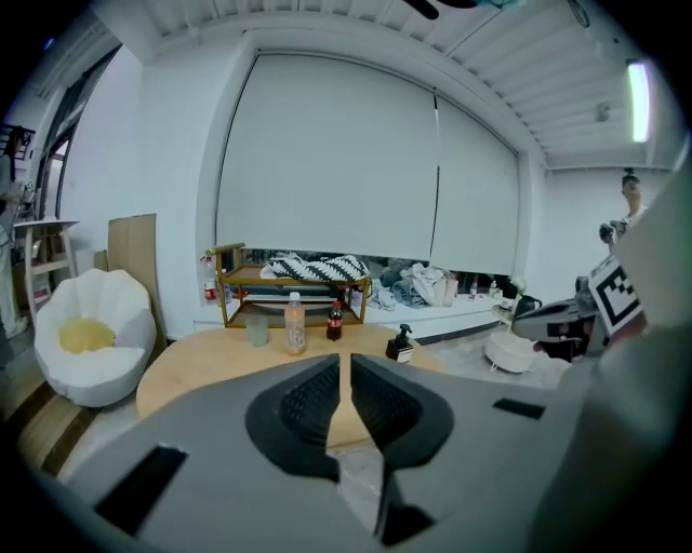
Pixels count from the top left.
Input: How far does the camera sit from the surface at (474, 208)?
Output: approximately 136.1 cm
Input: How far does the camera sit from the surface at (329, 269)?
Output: approximately 65.3 cm
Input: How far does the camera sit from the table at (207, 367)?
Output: approximately 37.5 cm
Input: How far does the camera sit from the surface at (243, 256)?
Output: approximately 114.8 cm
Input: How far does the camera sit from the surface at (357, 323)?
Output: approximately 78.7 cm
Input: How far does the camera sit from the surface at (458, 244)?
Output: approximately 140.2 cm
